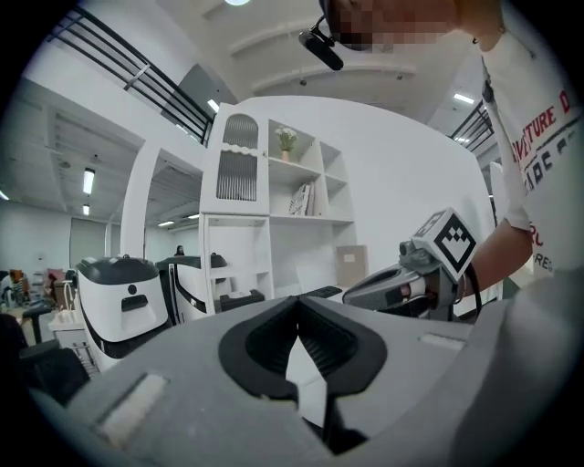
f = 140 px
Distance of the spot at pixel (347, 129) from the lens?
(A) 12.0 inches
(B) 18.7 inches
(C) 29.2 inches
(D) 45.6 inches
D
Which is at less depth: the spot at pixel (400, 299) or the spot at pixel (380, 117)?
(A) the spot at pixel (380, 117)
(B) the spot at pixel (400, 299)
B
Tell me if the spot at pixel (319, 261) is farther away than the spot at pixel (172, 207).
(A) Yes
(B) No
B
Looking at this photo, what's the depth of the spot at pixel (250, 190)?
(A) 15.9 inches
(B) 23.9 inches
B
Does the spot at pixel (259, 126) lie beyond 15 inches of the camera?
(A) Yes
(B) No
A
